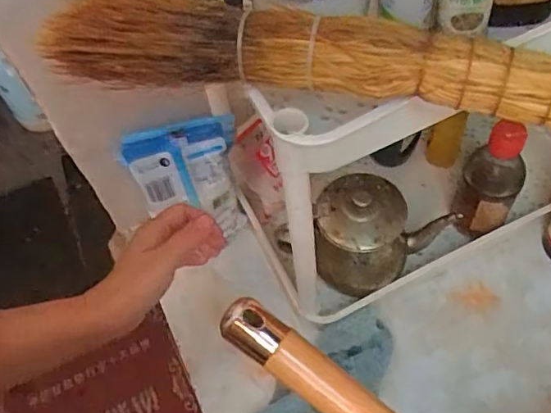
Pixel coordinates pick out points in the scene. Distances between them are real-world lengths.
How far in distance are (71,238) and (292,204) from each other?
4.440 ft

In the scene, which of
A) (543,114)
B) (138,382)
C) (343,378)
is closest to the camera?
(543,114)

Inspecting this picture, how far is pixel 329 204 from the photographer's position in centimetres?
50.0

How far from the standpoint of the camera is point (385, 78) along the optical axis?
10.98 inches

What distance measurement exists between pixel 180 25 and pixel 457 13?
0.181m

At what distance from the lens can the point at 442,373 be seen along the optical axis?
516mm

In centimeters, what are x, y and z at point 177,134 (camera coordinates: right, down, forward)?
(-9.2, -6.8, 52.4)

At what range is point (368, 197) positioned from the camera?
0.490 metres

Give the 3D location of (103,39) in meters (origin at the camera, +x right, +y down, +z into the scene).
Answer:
(-0.094, -0.092, 0.307)

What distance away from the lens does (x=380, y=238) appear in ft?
1.562

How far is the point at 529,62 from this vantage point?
0.874 feet

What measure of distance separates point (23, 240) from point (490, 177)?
56.82 inches

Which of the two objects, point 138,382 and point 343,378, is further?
point 138,382

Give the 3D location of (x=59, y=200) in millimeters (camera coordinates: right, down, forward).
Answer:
(-618, -17, 1604)

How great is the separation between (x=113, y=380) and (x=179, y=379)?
0.148 metres

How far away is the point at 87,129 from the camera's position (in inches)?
19.35

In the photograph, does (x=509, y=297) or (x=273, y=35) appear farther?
(x=509, y=297)

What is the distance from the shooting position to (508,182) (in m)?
0.509

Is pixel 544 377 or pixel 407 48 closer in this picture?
pixel 407 48

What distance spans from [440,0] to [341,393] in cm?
26.4

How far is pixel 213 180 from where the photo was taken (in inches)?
21.66

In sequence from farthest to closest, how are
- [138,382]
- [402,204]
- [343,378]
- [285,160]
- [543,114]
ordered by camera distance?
[138,382] > [402,204] > [343,378] > [285,160] > [543,114]
